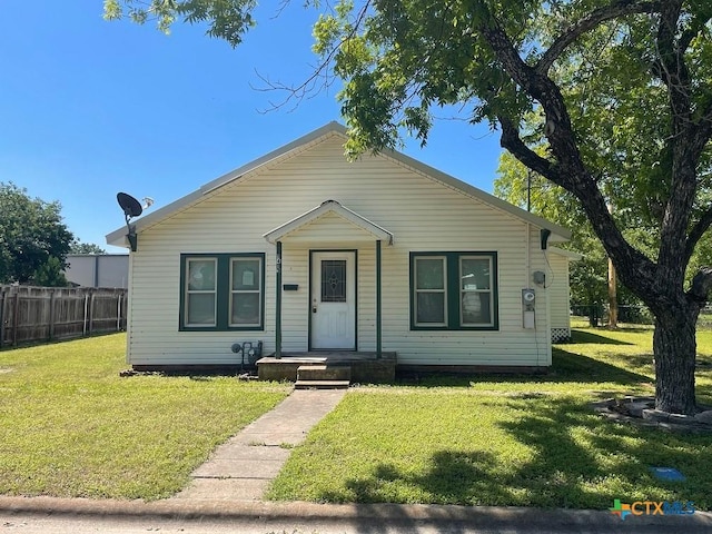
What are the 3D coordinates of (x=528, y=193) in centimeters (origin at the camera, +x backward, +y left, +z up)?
(-1580, -536, 229)

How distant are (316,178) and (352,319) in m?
3.12

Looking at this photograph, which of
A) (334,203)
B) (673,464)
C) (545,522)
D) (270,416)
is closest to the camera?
(545,522)

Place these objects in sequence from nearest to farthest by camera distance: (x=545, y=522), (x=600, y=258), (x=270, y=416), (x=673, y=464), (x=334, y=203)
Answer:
(x=545, y=522), (x=673, y=464), (x=270, y=416), (x=334, y=203), (x=600, y=258)

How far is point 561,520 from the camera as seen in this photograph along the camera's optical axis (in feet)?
12.0

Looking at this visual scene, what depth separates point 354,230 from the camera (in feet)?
32.9

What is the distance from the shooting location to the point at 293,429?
19.8ft

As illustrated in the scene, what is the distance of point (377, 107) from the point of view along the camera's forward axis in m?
6.71

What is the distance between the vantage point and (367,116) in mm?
6629

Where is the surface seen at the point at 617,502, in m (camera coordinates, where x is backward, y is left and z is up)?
(-3.85, -1.98, -1.78)

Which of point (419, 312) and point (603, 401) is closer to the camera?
point (603, 401)

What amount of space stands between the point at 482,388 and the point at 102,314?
17394mm

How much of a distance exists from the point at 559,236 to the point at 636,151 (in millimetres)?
2078

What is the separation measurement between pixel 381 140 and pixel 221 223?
5109 mm

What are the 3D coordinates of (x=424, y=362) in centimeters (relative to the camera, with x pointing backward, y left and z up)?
(-1047, -140, -195)

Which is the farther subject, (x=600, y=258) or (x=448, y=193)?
(x=600, y=258)

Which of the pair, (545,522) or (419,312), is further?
(419,312)

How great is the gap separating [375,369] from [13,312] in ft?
40.2

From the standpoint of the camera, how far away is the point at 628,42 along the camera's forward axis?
7.76 meters

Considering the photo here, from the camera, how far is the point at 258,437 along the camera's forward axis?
5.72 m

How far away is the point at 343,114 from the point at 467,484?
16.0 feet

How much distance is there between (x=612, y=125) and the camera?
9.80 meters

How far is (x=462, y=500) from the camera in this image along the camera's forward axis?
3.90 m
